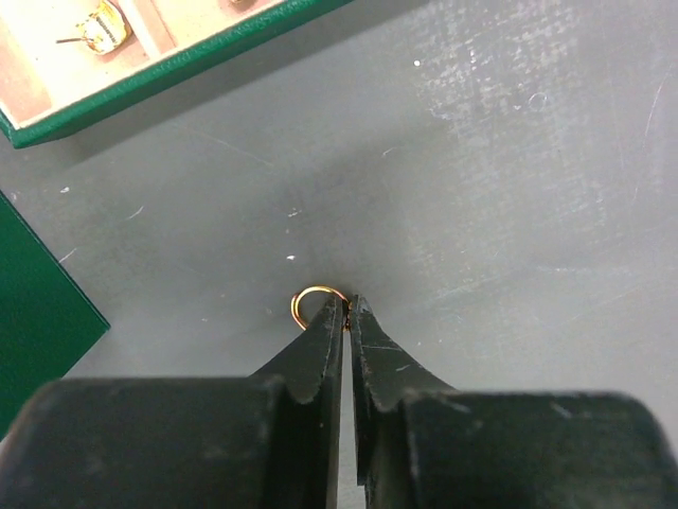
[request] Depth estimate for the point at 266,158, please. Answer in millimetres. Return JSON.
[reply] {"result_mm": 131}
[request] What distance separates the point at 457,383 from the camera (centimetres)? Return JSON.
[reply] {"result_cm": 16.5}
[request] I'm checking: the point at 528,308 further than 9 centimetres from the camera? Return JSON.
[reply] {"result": true}
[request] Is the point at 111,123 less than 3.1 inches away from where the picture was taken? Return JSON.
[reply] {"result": false}
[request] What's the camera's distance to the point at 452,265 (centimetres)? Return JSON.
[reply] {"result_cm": 14.3}
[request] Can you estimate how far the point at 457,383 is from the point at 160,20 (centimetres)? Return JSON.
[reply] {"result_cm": 15.8}
